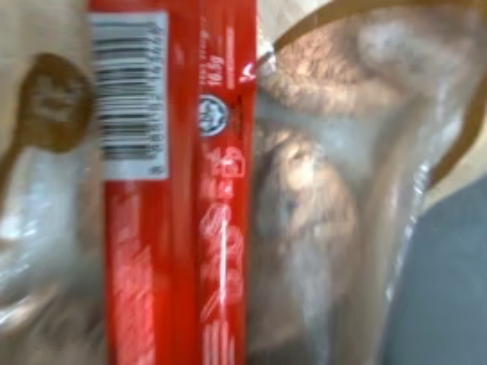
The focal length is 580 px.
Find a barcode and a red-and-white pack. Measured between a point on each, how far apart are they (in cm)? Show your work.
Barcode: at (128, 34), depth ≈ 11.1 cm
Red-and-white pack: at (172, 8), depth ≈ 11.0 cm
Difference in the image plane ≈ 1.0 cm
Depth difference = 11.1 - 11.0 = 0.1 cm
Total distance = √(difference in the image plane² + depth difference²) = √(1.0² + 0.1²) = 1.0 cm
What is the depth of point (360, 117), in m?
0.134
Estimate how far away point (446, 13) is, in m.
0.131
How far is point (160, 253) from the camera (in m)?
0.114
